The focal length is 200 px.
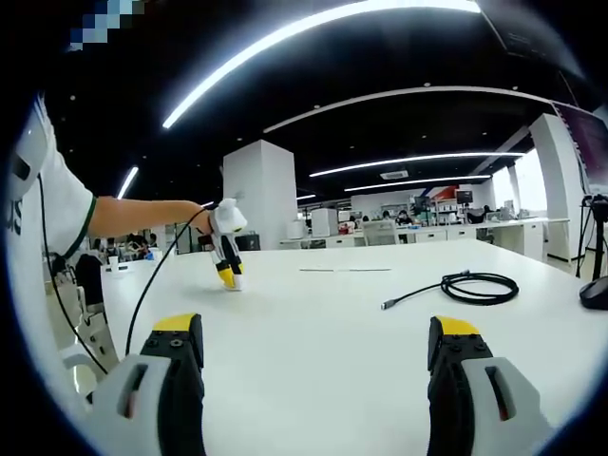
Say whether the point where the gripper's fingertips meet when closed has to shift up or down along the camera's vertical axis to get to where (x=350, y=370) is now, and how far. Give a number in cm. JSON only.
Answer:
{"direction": "down", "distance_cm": 7.5}

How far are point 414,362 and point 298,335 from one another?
5.81 inches

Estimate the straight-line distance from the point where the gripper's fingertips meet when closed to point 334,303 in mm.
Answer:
225

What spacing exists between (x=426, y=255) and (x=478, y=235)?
8.282 ft

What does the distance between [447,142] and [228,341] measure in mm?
5120

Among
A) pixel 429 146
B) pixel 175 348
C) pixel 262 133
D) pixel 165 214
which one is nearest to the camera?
pixel 175 348

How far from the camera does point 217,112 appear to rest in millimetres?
2367

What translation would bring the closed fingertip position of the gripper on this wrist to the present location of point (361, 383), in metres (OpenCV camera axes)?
(0.029, 0.074, 0.005)

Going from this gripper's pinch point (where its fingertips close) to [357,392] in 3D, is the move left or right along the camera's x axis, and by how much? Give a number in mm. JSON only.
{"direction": "right", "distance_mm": 23}

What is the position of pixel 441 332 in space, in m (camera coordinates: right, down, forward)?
(0.068, 0.054, 0.083)

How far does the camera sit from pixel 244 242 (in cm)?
311.4

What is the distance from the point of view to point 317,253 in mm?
1104

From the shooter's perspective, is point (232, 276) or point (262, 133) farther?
point (262, 133)

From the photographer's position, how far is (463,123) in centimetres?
271.5

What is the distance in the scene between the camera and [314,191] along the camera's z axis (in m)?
5.561

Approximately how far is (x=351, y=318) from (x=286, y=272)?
1.376ft

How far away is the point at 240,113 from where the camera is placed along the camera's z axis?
2.538 metres

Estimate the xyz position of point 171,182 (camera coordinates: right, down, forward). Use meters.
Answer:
(-3.865, -1.336, 4.270)

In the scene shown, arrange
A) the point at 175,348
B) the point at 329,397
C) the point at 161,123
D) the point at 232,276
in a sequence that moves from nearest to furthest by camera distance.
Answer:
the point at 175,348 < the point at 329,397 < the point at 232,276 < the point at 161,123

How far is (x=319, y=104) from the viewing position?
2567 millimetres

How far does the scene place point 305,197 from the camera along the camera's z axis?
5636 millimetres

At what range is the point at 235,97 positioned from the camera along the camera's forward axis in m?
2.140

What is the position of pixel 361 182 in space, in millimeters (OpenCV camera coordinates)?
(1301, -1389, 5403)

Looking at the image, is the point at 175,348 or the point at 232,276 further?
the point at 232,276

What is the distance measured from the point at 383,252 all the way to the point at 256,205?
2854mm

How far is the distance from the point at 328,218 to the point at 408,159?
3.237m
